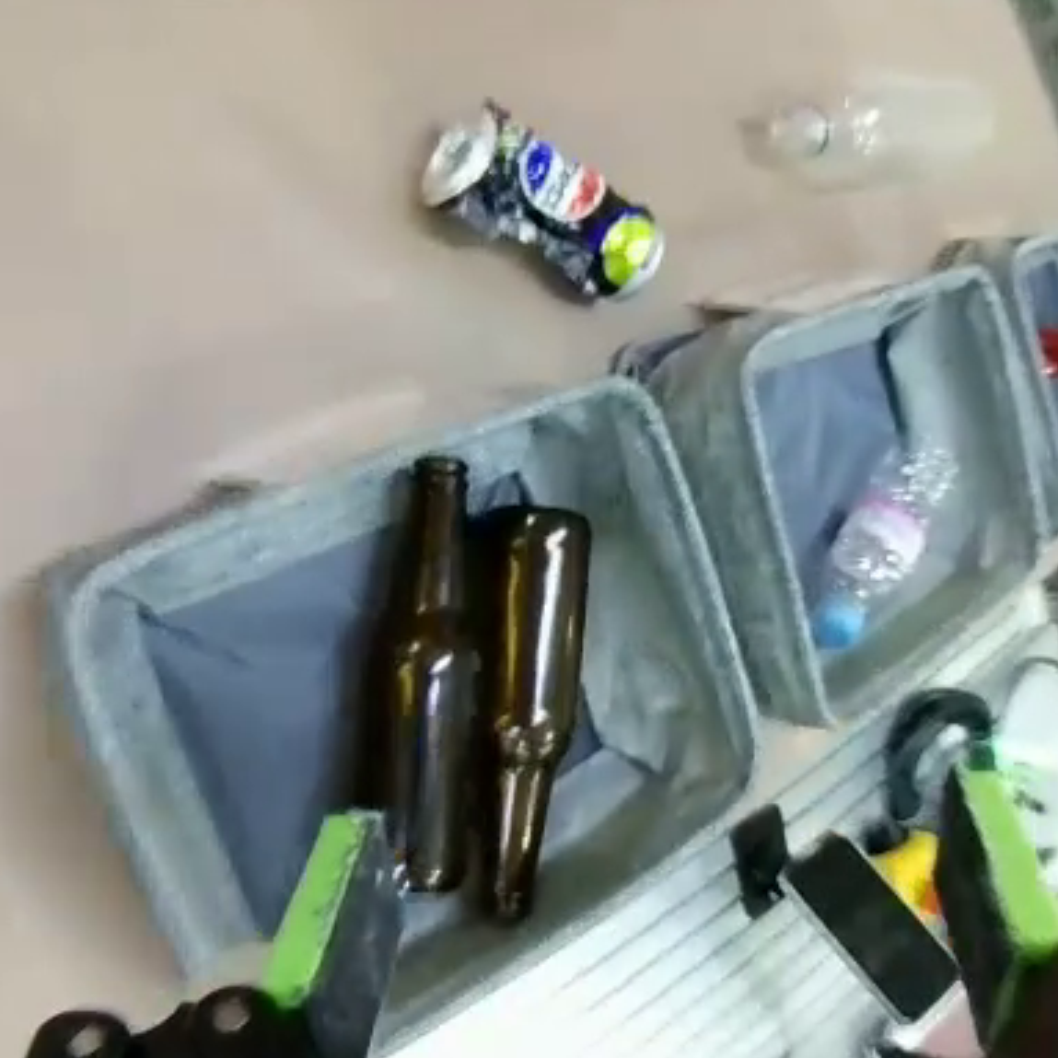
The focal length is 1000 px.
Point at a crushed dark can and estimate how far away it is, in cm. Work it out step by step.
Pixel: (498, 178)
Endpoints: (440, 141), (656, 269)
Apparent size = √((656 − 440)² + (269 − 141)²) = 251 px
Actual size ≈ 13.1 cm
Depth = focal length × actual size ÷ apparent size = 1000 × 13.1 ÷ 251 = 52.2 cm
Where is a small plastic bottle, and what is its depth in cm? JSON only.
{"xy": [879, 545], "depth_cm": 59.5}
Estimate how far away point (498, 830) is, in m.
0.456
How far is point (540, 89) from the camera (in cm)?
54.5
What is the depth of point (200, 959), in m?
0.339
